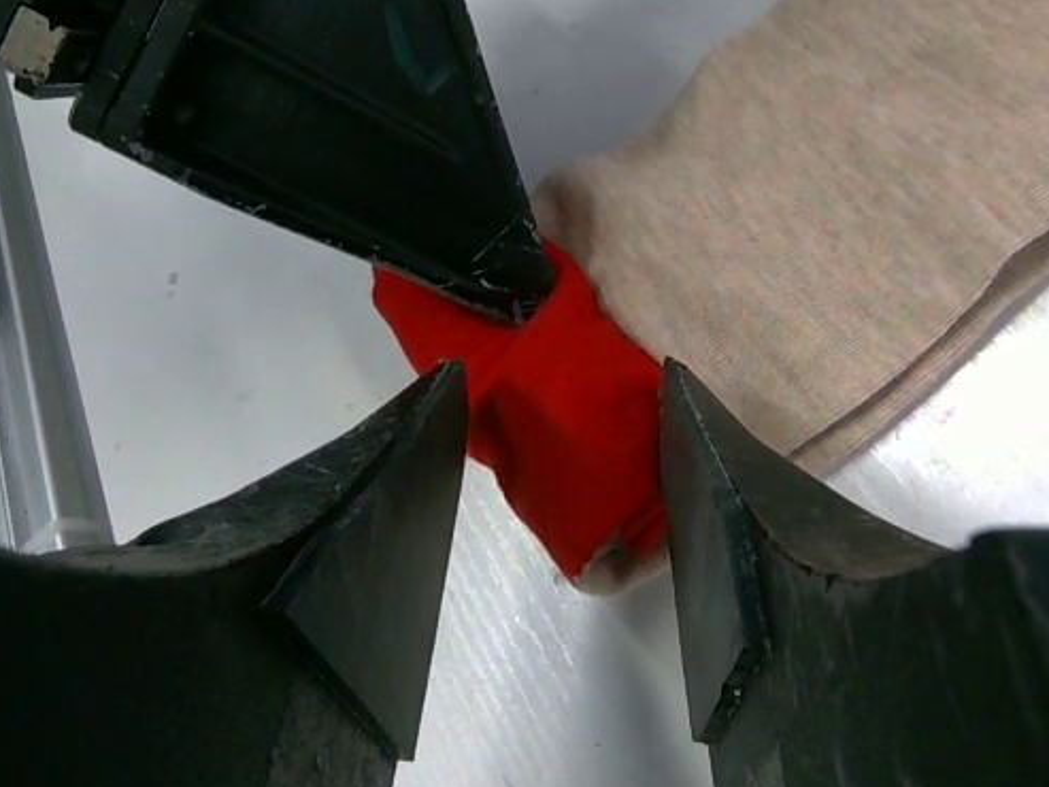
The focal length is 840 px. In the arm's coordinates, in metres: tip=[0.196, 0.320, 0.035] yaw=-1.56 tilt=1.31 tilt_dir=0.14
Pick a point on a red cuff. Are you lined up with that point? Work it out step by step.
Red cuff: at (564, 392)
Spot straight below the gripper: (582, 398)
Offset right in the image ≈ -0.004 m
Offset up in the image ≈ 0.001 m
Image right, in the arm's axes = (cos(yaw), sin(yaw)) = (cos(-1.56), sin(-1.56)) = (0.011, -1.000)
Image up, in the arm's axes = (-sin(yaw), cos(yaw)) = (1.000, 0.011)
Move = offset right × image right + offset up × image up = -0.004 × (0.011, -1.000) + 0.001 × (1.000, 0.011) = (0.001, 0.004) m
Target = tip + move = (0.196, 0.320) + (0.001, 0.004) = (0.197, 0.324) m
Length of the move = √(0.001² + 0.004²) = 0.004 m
Lined up (within 0.02 m)? 0.004 < 0.02, so yes
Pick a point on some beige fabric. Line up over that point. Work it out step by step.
Beige fabric: at (1020, 32)
Spot straight below the gripper: (582, 398)
Offset right in the image ≈ 0.086 m
Offset up in the image ≈ 0.066 m
Image right, in the arm's axes = (cos(yaw), sin(yaw)) = (cos(-1.56), sin(-1.56)) = (0.011, -1.000)
Image up, in the arm's axes = (-sin(yaw), cos(yaw)) = (1.000, 0.011)
Move = offset right × image right + offset up × image up = 0.086 × (0.011, -1.000) + 0.066 × (1.000, 0.011) = (0.067, -0.085) m
Target = tip + move = (0.196, 0.320) + (0.067, -0.085) = (0.263, 0.235) m
Length of the move = √(0.067² + (-0.085)²) = 0.108 m
Lined up before the move (within 0.02 m)? 0.108 ≥ 0.02, so no
